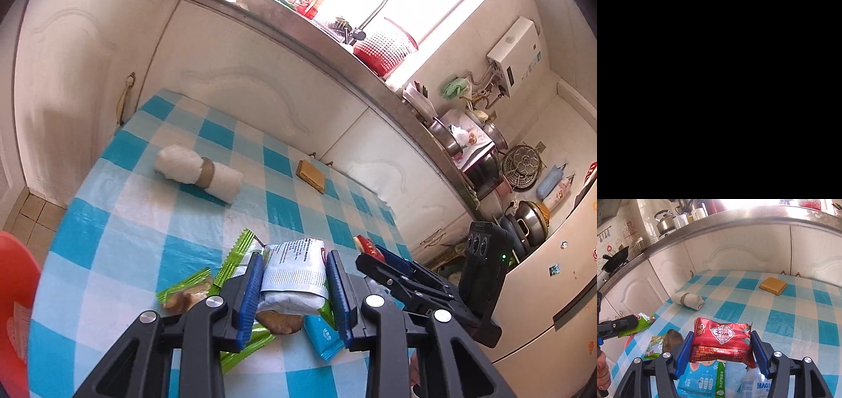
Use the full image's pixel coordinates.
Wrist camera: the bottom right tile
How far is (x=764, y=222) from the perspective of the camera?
231mm

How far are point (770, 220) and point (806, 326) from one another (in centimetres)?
27.6

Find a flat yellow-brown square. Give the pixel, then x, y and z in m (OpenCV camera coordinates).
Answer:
(773, 286), at (0.138, -0.033, 0.254)

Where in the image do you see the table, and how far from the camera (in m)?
(802, 330), 0.149 m

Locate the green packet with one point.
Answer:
(643, 325)

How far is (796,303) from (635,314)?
0.870 meters

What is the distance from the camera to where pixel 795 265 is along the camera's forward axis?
0.873 ft

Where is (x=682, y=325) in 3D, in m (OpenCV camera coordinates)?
(-0.086, 0.063, 0.238)

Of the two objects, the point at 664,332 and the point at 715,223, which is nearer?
the point at 664,332

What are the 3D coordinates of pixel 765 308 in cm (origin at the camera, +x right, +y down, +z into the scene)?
(9.7, 2.1, 21.6)

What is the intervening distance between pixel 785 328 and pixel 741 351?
120mm

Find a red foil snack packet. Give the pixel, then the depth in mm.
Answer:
[723,337], 104 mm

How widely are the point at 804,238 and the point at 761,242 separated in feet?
0.448

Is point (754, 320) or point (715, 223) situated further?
point (715, 223)

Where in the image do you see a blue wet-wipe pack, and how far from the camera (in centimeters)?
[704,381], 12.0 centimeters

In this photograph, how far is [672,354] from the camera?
0.077m

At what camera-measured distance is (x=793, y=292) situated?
228 millimetres

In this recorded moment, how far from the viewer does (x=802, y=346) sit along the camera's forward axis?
126 mm

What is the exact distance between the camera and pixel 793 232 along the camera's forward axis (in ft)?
0.676

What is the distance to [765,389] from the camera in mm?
75

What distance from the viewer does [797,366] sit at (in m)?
0.055

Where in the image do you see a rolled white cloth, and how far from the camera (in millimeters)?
(690, 298), 259 millimeters

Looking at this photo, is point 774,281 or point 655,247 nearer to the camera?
point 774,281
